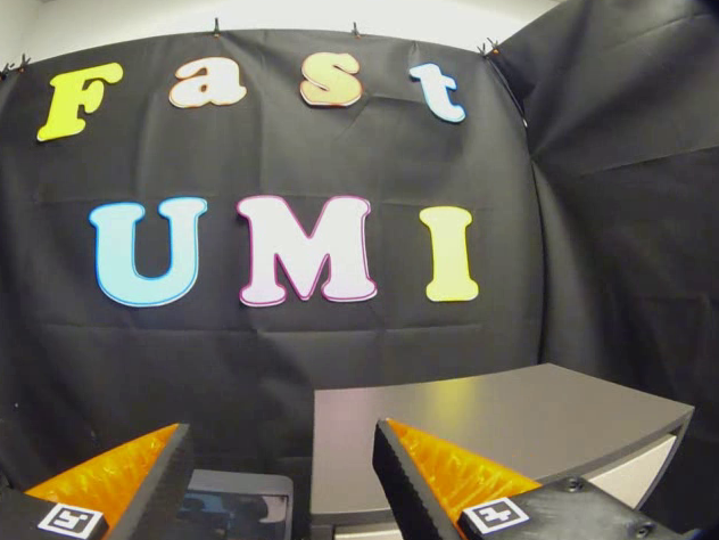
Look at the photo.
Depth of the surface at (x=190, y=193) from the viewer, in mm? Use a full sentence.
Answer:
The estimated depth of the surface at (x=190, y=193) from the camera is 789 mm.
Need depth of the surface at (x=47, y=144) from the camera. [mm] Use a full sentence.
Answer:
Relative to the camera, the surface at (x=47, y=144) sits at a depth of 707 mm.
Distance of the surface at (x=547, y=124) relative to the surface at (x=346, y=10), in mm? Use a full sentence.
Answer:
Going straight from the surface at (x=346, y=10) to the surface at (x=547, y=124) covers 783 mm.
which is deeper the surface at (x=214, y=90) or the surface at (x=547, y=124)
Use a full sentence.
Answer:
Between the surface at (x=547, y=124) and the surface at (x=214, y=90), the one that lies farther from the camera is the surface at (x=547, y=124).
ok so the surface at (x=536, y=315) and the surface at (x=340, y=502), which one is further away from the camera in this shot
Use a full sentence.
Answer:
Of the surface at (x=536, y=315) and the surface at (x=340, y=502), the one farther from the camera is the surface at (x=536, y=315).
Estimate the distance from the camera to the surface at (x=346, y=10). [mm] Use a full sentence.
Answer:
The image puts the surface at (x=346, y=10) at a depth of 986 mm.
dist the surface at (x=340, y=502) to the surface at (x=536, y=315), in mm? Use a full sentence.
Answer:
The distance from the surface at (x=340, y=502) to the surface at (x=536, y=315) is 861 mm.
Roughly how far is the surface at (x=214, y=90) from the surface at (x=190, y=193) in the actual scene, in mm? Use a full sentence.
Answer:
Between the surface at (x=214, y=90) and the surface at (x=190, y=193), the distance is 360 mm.
